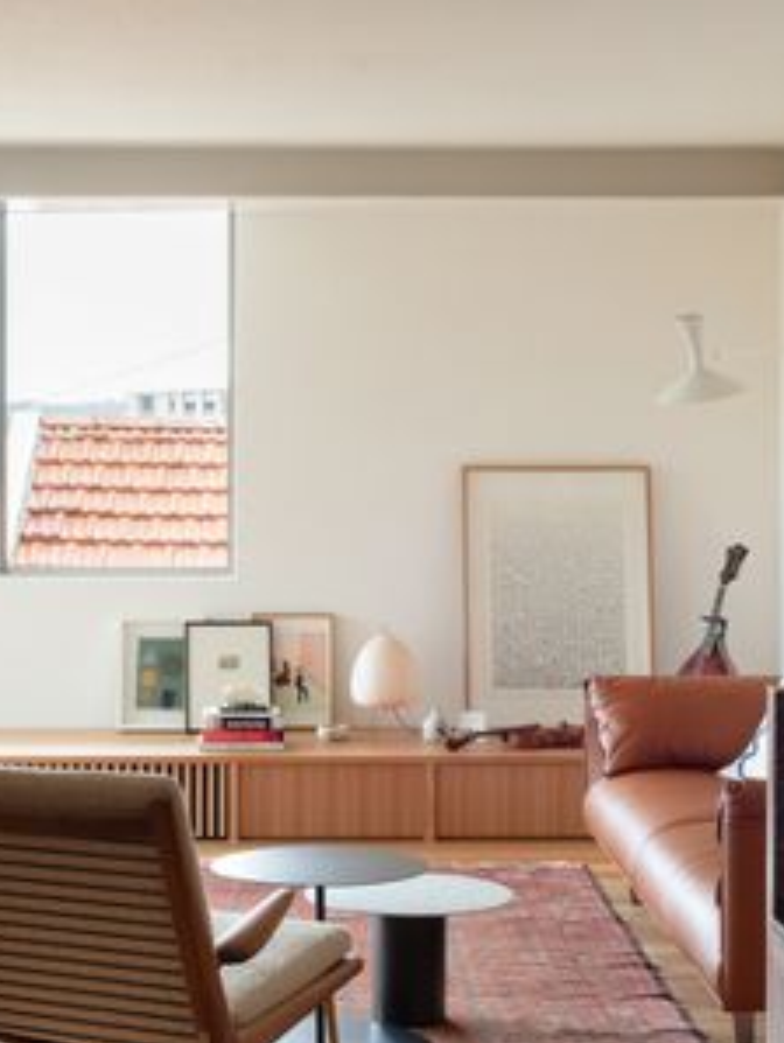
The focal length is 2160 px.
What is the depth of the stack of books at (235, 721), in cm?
795.7
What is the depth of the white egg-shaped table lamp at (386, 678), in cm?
782.4
